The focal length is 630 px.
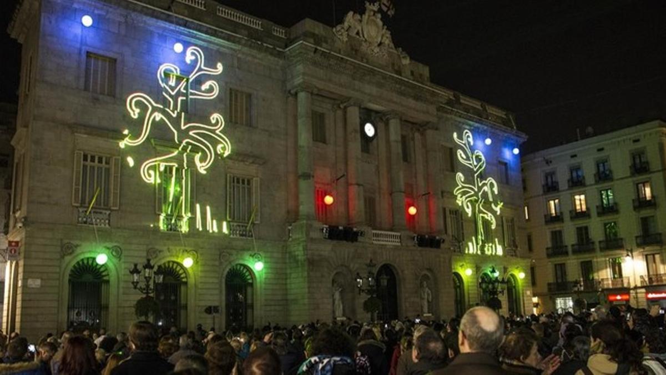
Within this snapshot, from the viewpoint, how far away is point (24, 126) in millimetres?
26656

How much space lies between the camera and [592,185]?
53.4m

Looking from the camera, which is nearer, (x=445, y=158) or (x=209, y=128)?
(x=209, y=128)

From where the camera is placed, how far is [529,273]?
4675 cm

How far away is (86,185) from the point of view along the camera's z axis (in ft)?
84.8

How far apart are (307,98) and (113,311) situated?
14153 mm

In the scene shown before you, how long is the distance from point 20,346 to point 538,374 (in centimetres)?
614

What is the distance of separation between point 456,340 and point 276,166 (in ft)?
80.1

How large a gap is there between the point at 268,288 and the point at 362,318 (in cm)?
540

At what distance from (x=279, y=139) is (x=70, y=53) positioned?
10989 millimetres

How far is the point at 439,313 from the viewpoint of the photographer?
3681 centimetres

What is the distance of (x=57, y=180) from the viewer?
2502 cm

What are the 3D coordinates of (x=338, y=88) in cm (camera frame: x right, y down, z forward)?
(32, -536, 3419)

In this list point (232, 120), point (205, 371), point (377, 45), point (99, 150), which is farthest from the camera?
point (377, 45)

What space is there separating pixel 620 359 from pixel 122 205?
23.1 metres

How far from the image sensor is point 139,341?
6359 millimetres

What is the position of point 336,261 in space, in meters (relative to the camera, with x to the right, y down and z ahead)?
(0.18, 3.78, 32.00)

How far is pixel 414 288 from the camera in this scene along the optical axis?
35656 mm

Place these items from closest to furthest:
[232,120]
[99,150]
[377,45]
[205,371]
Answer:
[205,371] < [99,150] < [232,120] < [377,45]

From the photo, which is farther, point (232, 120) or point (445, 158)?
point (445, 158)

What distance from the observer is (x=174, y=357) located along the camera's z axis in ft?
24.7

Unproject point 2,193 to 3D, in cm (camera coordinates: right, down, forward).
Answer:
(-1985, 33, 3784)

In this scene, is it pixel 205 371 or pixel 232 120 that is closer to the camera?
pixel 205 371
